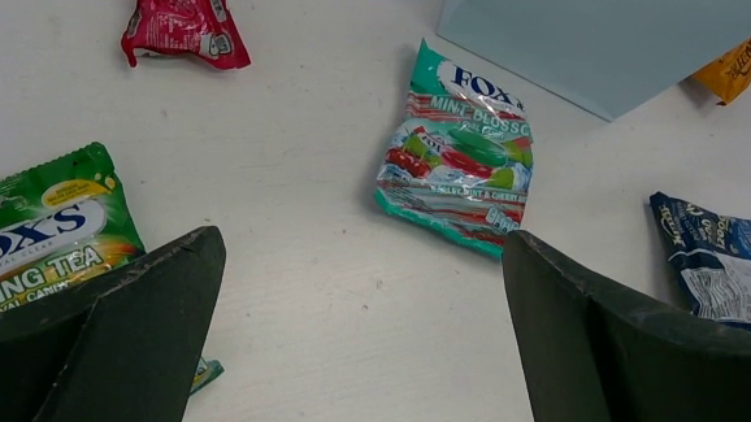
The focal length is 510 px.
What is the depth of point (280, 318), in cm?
33.2
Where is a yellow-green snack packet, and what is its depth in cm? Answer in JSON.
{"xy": [52, 223], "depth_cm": 27.7}
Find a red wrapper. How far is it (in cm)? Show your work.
Location: (182, 16)
Edges: (125, 32), (225, 1)
Size in pixels = sqrt((225 - 125)^2 + (32 - 1)^2) = 105 px
Actual size: about 7.0 cm
Depth = focal length * actual size / size in pixels = 510 * 7.0 / 105 = 34.0 cm
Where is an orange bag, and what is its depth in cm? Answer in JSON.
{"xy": [730, 73], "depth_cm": 55.8}
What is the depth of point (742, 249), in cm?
48.9
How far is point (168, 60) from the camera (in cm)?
36.8
